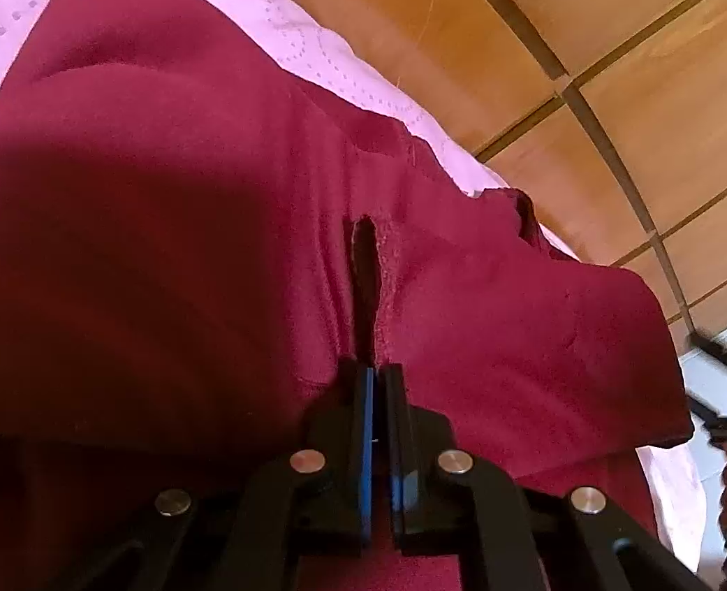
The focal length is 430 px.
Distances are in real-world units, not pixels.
* **pixel (62, 225) → pixel (357, 120) length:** 17.3 centimeters.
* **more distant of pixel (173, 349) / pixel (5, 363):** Pixel (173, 349).
* **distance between pixel (368, 154) and pixel (524, 286):** 9.7 centimeters.
* **estimated depth of pixel (368, 154):** 18.7 centimeters.
* **pixel (357, 120) distance to camera:** 21.5 centimeters.
* **distance from pixel (5, 363) to pixel (502, 165):** 52.2 centimeters.
* **distance from camera to pixel (502, 165):** 49.2 centimeters.
* **depth reading for pixel (62, 225):** 7.3 centimeters.
